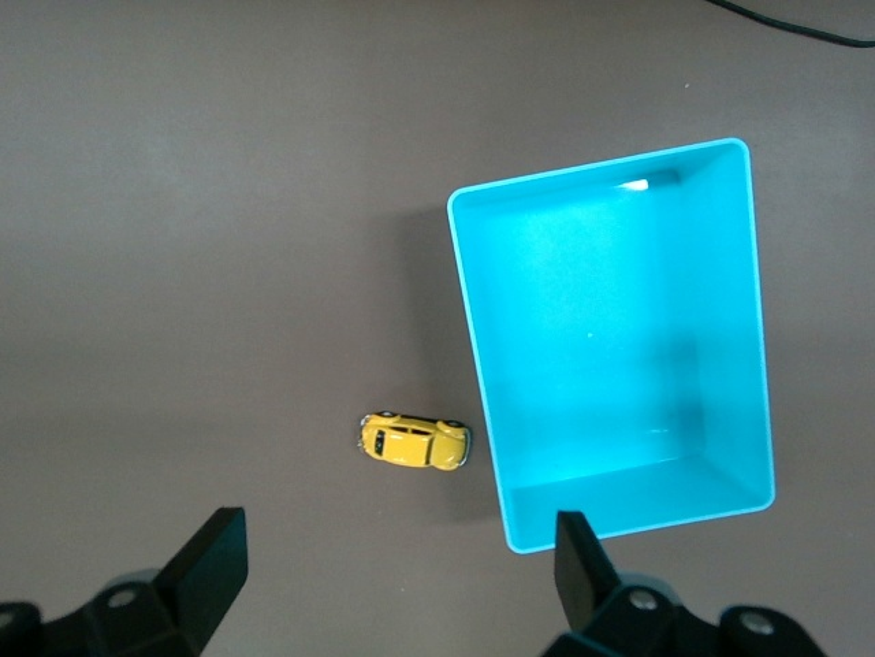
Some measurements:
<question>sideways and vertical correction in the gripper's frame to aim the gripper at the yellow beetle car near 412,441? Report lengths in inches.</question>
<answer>0.5 inches left / 3.5 inches down</answer>
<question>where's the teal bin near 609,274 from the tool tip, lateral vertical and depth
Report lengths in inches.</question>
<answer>7.0 inches right / 2.9 inches up / 14.2 inches forward</answer>
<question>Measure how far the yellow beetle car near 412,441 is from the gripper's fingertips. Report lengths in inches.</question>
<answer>Approximately 14.1 inches</answer>
